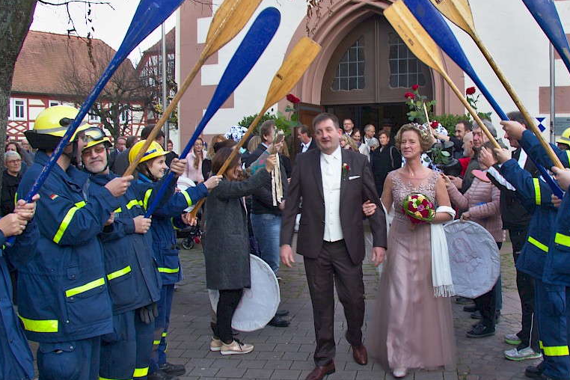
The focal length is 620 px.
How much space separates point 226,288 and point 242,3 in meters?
2.35

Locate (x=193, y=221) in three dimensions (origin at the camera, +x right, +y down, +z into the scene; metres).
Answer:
(-0.81, 0.28, 5.64)

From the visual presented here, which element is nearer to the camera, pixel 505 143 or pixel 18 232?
pixel 18 232

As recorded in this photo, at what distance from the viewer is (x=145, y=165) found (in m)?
4.93

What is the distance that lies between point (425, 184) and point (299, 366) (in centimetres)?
180

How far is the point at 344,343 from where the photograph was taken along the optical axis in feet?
18.3

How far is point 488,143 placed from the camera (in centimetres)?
505

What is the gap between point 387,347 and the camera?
4.75m

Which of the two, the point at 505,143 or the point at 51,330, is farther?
the point at 505,143

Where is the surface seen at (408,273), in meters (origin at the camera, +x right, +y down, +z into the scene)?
(0.98, 0.66, 4.87)

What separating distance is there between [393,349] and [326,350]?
1.68 feet

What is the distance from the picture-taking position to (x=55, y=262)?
3433 mm

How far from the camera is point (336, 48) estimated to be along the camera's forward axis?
12.2 meters

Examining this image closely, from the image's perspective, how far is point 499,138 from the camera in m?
6.29

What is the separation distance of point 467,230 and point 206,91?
27.5 ft

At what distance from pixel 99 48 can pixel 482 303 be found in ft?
109

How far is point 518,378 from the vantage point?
4617 millimetres

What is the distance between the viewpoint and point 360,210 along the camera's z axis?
15.9ft

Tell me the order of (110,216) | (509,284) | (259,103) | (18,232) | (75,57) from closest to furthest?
(18,232)
(110,216)
(509,284)
(259,103)
(75,57)

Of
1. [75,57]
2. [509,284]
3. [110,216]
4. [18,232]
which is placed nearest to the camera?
[18,232]

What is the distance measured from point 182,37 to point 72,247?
9.99m

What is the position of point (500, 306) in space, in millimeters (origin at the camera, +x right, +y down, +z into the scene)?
(2089, 1132, 5886)

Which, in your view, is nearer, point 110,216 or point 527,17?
point 110,216
